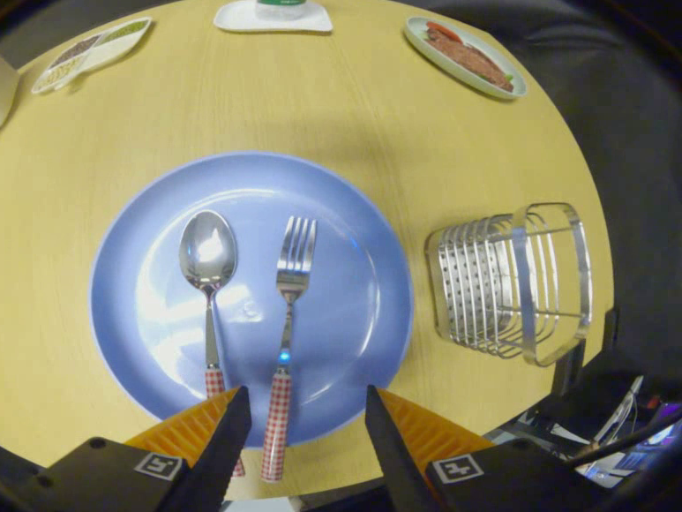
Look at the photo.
[INFO] deeper of the spot at pixel (345, 113) and the spot at pixel (143, 179): the spot at pixel (345, 113)
[INFO] the spot at pixel (251, 221) distance to camera: 0.168 m
[INFO] the spot at pixel (309, 365) z distance from camera: 0.166 m
[INFO] 3D distance between the spot at pixel (309, 365) and the spot at pixel (251, 221): 0.108 m
[INFO] range to the spot at pixel (324, 459): 0.160 m
[INFO] the spot at pixel (345, 113) distance from the spot at pixel (247, 340): 0.207 m
[INFO] depth at the spot at pixel (124, 188): 0.151 m
[INFO] the spot at pixel (247, 340) distance from viewpoint: 0.158 m
